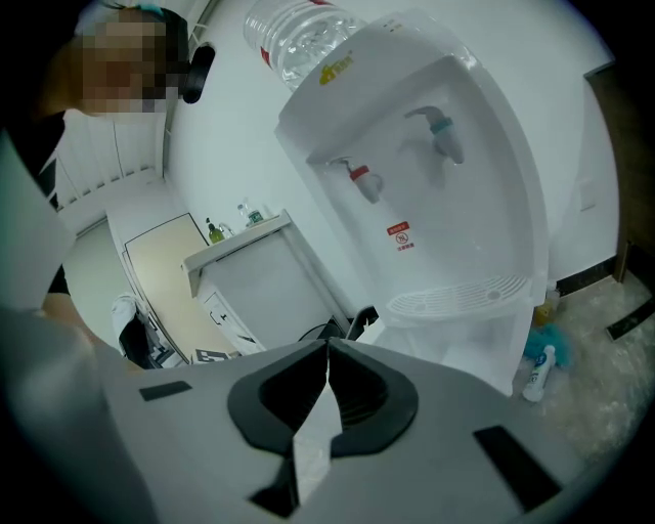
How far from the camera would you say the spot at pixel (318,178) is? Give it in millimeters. 221 mm or so.
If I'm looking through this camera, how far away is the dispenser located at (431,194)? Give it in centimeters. It's about 17.6 cm away.
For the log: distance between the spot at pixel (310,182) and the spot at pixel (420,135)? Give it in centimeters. I'd say 17.0 cm.
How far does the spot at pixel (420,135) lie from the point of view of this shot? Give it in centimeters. About 14.6 cm.
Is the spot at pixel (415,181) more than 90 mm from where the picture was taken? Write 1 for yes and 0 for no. 1
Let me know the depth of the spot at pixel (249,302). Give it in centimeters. The depth is 53.4 cm.
